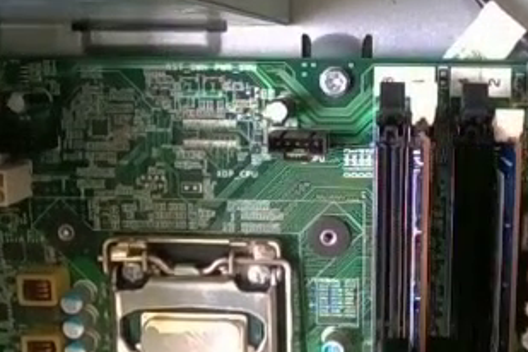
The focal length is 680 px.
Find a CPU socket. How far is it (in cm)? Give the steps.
Position in the image: (204, 311)
Endpoints: (116, 347), (291, 328)
Size in the image = sqrt((291 - 116)^2 + (347 - 328)^2) = 176 px
True size: about 5.0 cm
Distance = focal length * true size / size in the image = 680 * 5.0 / 176 = 19.3 cm
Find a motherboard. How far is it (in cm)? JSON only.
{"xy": [86, 258], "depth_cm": 19.2}
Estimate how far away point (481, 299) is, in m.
0.162
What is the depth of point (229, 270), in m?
0.189
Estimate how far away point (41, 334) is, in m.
0.190
